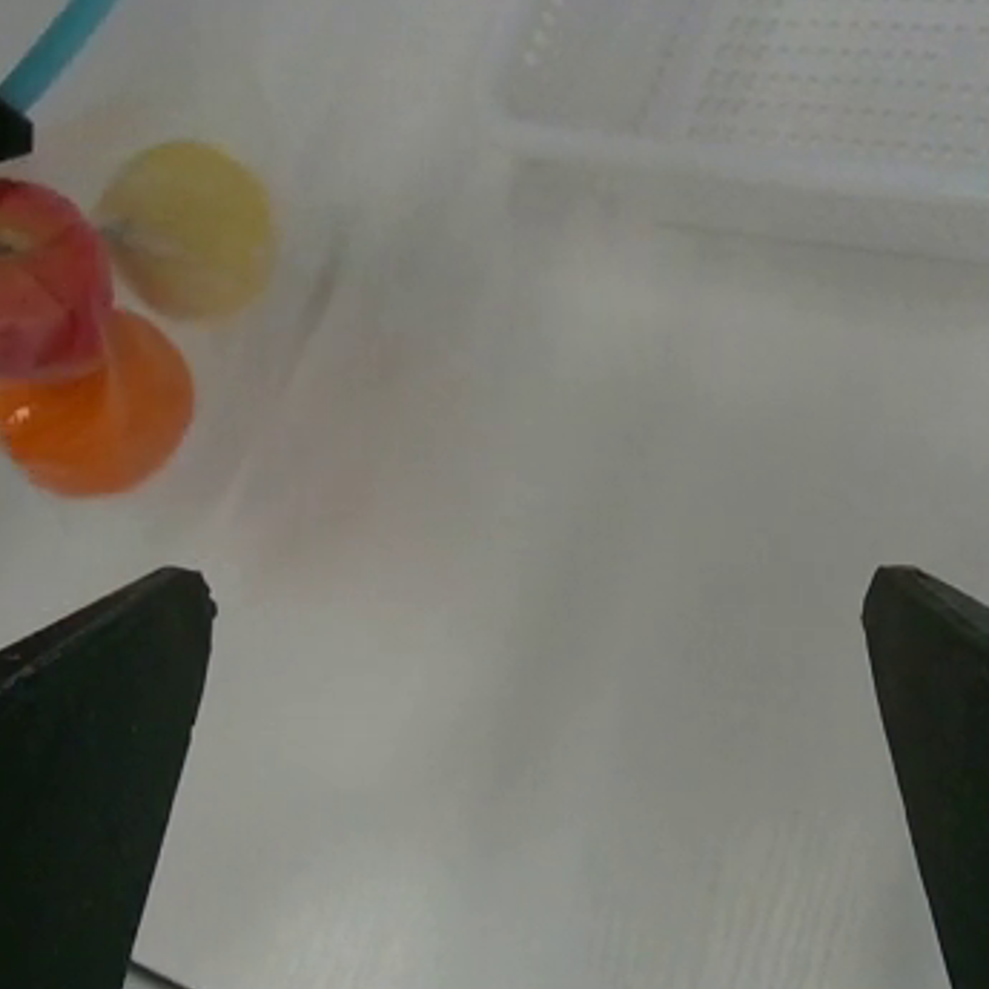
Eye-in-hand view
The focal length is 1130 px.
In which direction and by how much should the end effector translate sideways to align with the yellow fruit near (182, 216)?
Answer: Roughly 15.1 centimeters to the left.
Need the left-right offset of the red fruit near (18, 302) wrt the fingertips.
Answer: 18.0 centimeters to the left to line up with the red fruit near (18, 302).
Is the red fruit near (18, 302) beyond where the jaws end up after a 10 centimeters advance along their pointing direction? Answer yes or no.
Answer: Yes
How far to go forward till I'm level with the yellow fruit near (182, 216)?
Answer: Something like 28.5 centimeters.
